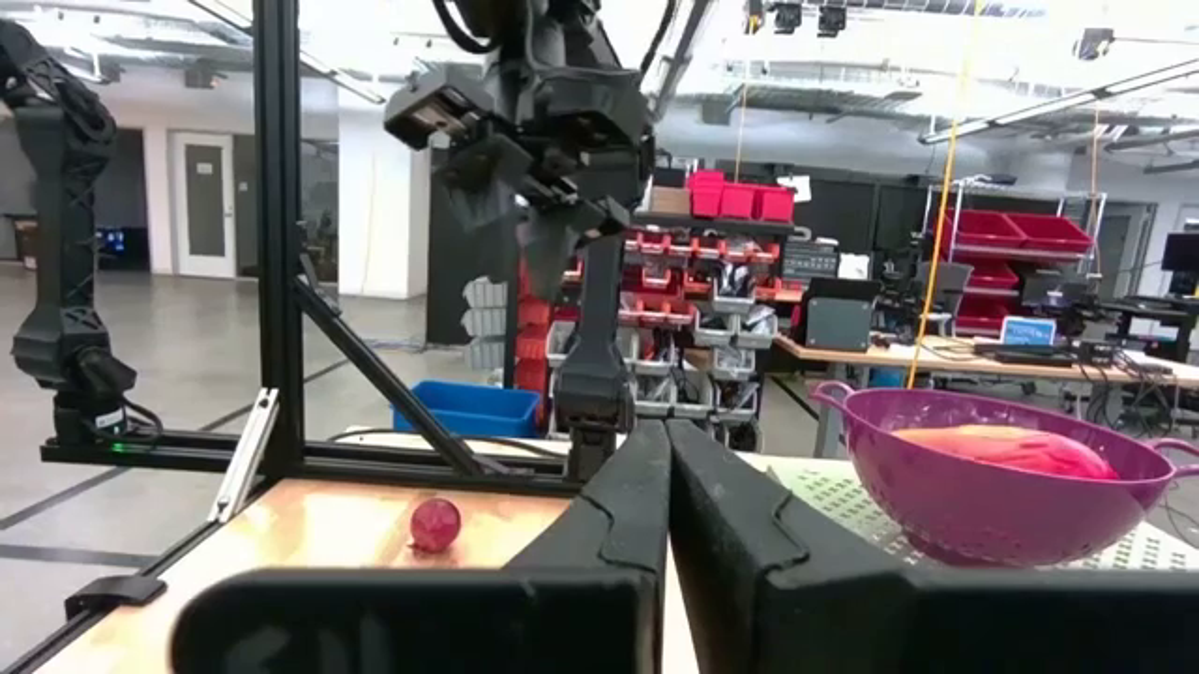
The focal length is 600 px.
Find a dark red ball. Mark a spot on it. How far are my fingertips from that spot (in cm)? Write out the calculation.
Where the fingertips would meet: pixel (663, 443), depth ≈ 10.9 cm
Dark red ball: pixel (435, 527), depth ≈ 56.5 cm
Ahead = object depth - fingertip depth = 56.5 - 10.9 = 45.6 cm
Right of the fingertips ≈ -17.0 cm
Down from the fingertips ≈ 15.7 cm
Total distance = √(ahead² + right² + down²) = √(45.6² + (-17.0)² + 15.7²) = 51.1 cm
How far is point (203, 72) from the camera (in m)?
4.85
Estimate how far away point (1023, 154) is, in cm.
476.1
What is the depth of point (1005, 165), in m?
4.79
